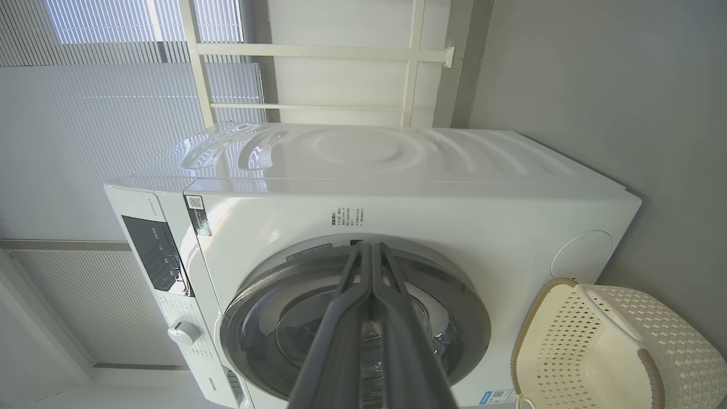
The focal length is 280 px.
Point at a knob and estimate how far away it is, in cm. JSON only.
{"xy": [183, 333], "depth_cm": 47.8}
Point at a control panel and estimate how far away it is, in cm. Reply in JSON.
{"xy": [155, 253], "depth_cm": 41.9}
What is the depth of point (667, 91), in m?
0.390
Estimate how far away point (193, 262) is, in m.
0.423
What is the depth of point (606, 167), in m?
0.497
